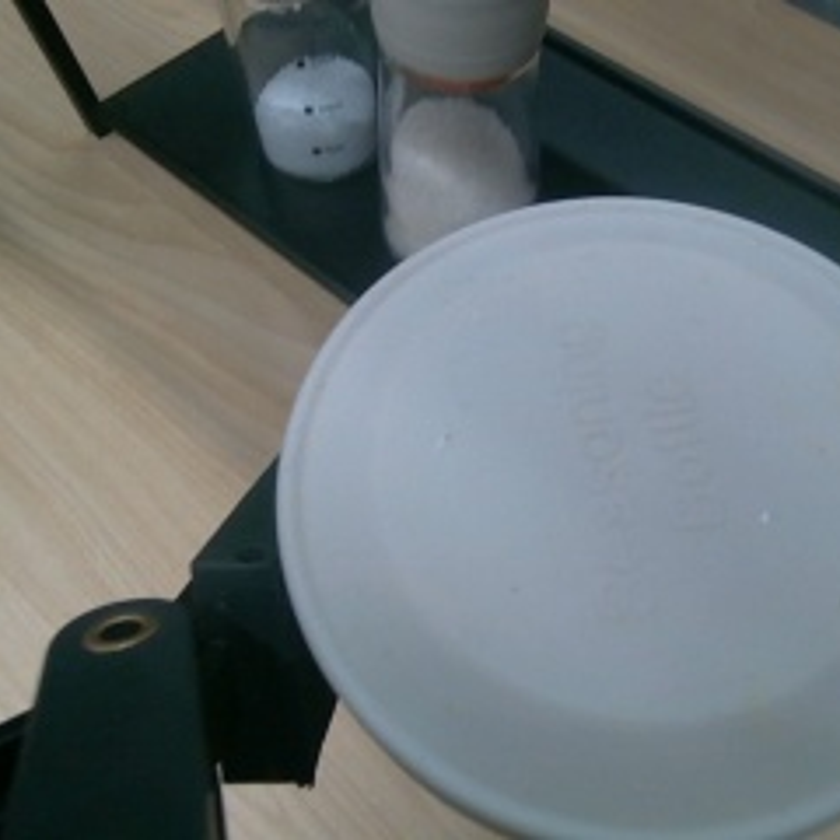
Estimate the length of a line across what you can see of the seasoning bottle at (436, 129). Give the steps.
Real size ~ 5.7 cm
Endpoints: (379, 129), (533, 129)
Size in the image = 533 - 379 = 154 px
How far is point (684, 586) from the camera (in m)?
0.068
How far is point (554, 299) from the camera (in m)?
0.081
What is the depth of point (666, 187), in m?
0.376
